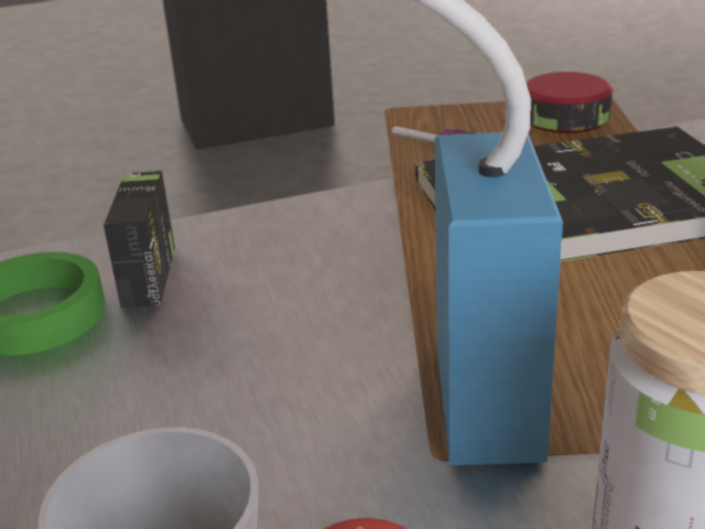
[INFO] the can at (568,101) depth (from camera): 86.5 centimeters
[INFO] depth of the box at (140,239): 62.8 centimeters
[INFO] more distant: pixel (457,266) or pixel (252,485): pixel (457,266)
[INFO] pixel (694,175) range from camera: 74.4 centimeters
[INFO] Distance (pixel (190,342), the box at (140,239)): 7.8 centimeters
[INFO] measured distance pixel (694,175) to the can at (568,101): 16.2 centimeters
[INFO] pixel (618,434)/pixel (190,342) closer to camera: pixel (618,434)
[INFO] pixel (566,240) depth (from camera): 67.0 centimeters
